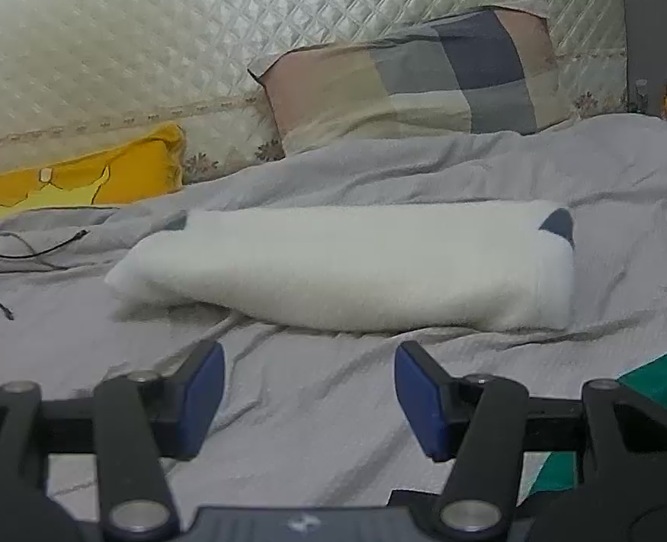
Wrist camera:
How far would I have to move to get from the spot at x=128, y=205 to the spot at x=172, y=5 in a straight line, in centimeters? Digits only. 55.1
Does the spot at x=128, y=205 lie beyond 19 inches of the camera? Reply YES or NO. YES
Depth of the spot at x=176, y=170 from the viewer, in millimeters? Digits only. 1148
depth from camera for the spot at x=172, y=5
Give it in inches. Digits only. 45.4
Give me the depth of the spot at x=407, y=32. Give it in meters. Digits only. 1.194
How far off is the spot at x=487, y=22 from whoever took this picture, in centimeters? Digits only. 120.0
